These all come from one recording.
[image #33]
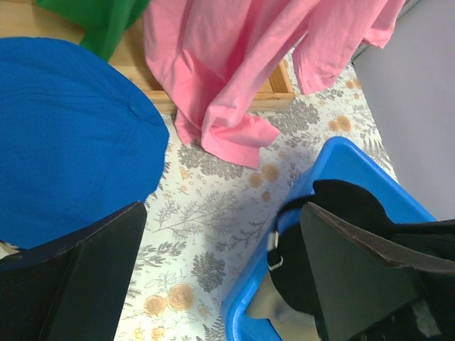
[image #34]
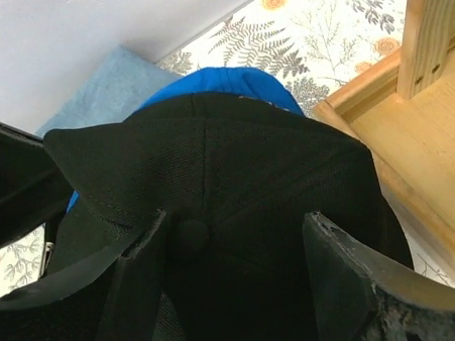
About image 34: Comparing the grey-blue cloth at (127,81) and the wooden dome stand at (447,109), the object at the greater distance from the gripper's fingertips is the grey-blue cloth.
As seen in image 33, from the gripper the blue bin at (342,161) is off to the right.
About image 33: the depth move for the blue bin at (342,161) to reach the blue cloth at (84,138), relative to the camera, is closer
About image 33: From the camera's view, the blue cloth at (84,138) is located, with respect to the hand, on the left.
